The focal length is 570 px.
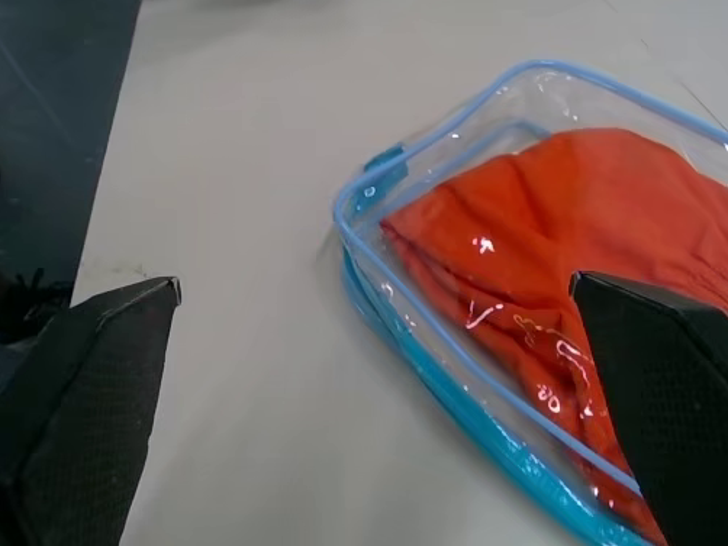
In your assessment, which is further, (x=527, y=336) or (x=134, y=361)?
(x=527, y=336)

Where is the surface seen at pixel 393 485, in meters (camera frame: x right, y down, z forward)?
(0.011, 0.082, 0.224)

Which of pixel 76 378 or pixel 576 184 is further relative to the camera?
pixel 576 184

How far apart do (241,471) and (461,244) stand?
13.5cm

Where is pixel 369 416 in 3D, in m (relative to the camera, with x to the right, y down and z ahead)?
(0.002, 0.059, 0.241)

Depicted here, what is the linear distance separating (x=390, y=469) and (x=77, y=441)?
7.04 inches

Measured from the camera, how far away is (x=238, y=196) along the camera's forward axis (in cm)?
32.5

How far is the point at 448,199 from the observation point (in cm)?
27.8

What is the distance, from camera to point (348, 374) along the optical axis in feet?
0.831

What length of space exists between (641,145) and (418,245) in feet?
0.436

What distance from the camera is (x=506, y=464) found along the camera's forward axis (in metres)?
0.212

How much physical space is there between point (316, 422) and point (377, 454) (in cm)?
2.8

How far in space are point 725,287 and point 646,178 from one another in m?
0.065

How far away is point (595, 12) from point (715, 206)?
0.270 meters

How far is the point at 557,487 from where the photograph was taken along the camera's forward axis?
0.203 metres

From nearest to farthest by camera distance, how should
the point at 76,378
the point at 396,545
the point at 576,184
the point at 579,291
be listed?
the point at 76,378, the point at 579,291, the point at 396,545, the point at 576,184

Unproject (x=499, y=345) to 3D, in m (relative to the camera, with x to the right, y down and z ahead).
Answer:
(0.055, 0.030, 0.238)

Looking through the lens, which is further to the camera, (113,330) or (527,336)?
(527,336)

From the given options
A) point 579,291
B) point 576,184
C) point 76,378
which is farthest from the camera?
point 576,184

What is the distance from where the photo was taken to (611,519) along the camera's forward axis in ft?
0.651

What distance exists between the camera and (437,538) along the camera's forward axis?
0.212 metres

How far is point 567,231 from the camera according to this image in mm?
259

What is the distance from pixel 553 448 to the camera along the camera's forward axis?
21.5 centimetres
